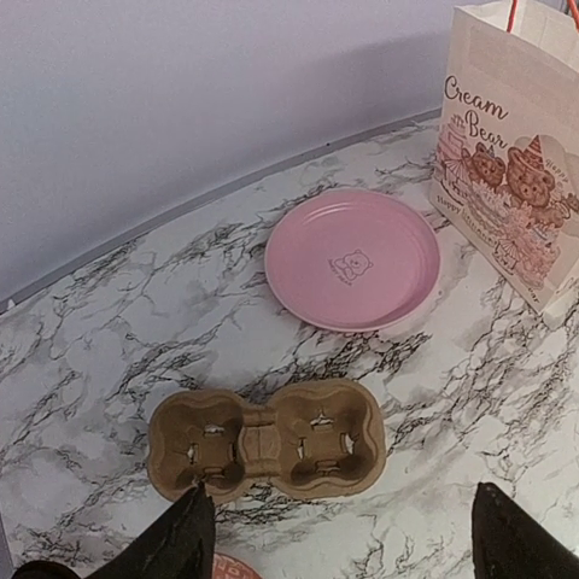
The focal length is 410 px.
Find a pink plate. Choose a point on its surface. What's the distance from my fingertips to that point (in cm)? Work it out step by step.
Where the fingertips would meet: at (341, 509), depth ≈ 9.3 cm
Pink plate: at (352, 258), depth ≈ 47.3 cm
Forward = object depth - fingertip depth = 47.3 - 9.3 = 38.0 cm
Right of the fingertips ≈ 1.6 cm
Down from the fingertips ≈ -9.8 cm
Straight-line distance = √(forward² + right² + down²) = √(38.0² + 1.6² + (-9.8)²) = 39.3 cm
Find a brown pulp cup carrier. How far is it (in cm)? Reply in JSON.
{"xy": [313, 443], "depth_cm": 36.9}
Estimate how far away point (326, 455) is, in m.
0.362
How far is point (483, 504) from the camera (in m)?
0.085
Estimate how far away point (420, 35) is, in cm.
53.3
